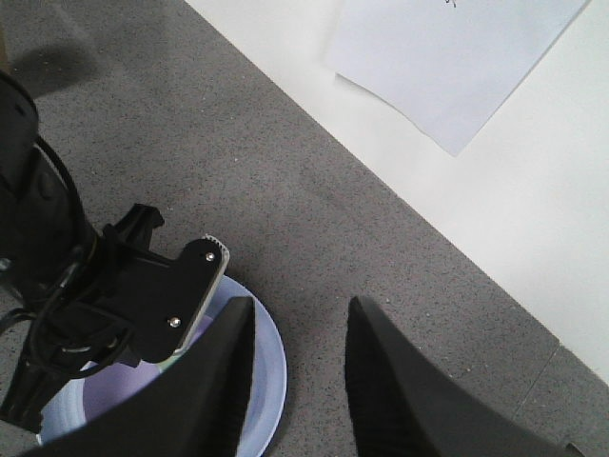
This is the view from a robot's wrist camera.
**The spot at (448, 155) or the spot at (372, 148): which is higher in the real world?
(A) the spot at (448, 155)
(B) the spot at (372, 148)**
A

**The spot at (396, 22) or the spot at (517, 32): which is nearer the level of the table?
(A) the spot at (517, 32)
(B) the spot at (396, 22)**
B

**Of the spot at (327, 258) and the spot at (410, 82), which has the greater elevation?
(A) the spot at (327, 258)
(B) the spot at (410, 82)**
B

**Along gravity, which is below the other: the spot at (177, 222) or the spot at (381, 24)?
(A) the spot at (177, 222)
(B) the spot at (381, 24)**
A

